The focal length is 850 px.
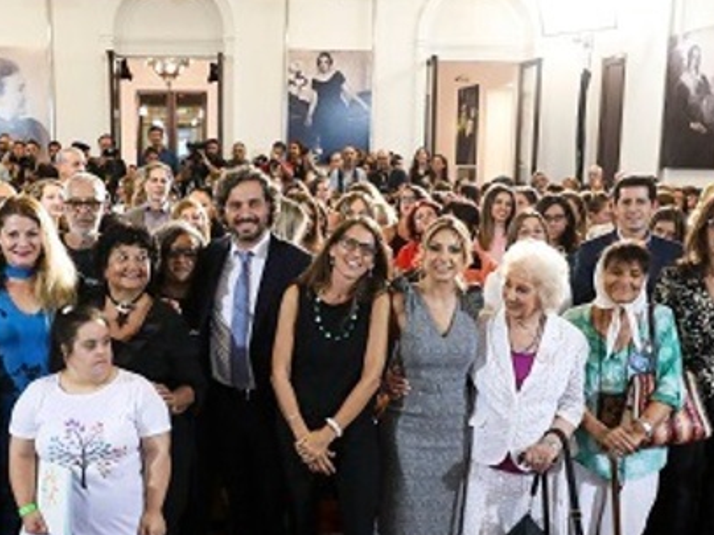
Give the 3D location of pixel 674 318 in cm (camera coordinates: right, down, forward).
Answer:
(126, 21, 362)

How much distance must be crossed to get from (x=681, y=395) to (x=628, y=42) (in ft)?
35.5

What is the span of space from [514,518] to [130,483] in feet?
5.03

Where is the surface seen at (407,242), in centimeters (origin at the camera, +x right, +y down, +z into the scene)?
(33, -17, 606)

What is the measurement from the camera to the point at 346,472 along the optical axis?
329 centimetres

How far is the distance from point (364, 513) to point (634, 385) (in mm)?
1156

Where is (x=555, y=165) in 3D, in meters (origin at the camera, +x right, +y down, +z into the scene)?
(3.47, -1.81, 15.80)

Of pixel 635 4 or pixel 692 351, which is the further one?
pixel 635 4

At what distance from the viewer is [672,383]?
345cm

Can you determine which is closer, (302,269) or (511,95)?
(302,269)

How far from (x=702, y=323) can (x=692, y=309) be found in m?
0.07

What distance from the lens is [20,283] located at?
315 cm

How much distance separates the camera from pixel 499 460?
11.1ft

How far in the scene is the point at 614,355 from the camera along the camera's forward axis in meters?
3.48

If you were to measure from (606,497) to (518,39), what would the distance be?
13.3m

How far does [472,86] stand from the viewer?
1607cm

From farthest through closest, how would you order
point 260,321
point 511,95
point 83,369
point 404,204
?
1. point 511,95
2. point 404,204
3. point 260,321
4. point 83,369

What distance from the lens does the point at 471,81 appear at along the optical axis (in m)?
16.4

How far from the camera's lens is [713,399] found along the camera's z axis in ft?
12.0

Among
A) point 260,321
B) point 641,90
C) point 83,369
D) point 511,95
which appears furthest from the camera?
point 511,95

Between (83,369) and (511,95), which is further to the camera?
(511,95)

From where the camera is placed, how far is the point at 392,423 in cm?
341

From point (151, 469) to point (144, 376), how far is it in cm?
34
